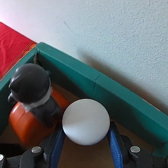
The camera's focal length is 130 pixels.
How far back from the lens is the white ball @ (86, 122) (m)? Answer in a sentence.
The z-distance from the camera to the white ball @ (86, 122) is 0.103 m.
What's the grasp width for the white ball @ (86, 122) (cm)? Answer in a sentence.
For the white ball @ (86, 122), the width is 4.1 cm.
